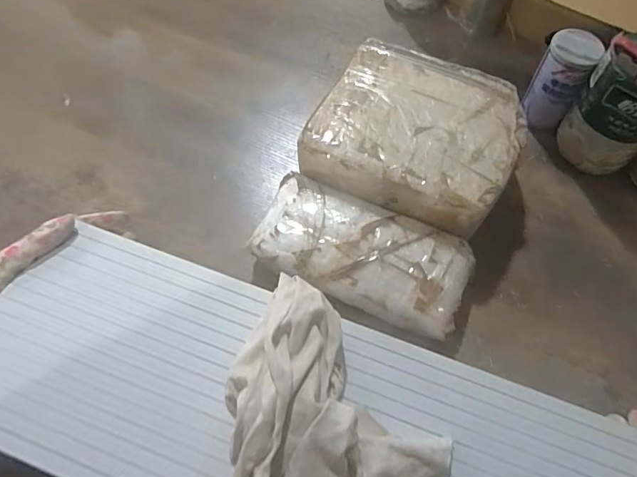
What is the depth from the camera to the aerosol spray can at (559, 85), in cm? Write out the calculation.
Edges: (592, 33), (529, 126)
Real span parallel to the image plane ≈ 15.0 cm
Apparent span = √((592 - 529)² + (126 - 33)²) = 112 px
Focal length ≈ 440 px
Depth = focal length × real span / apparent span = 440 × 15.0 / 112 = 58.9 cm
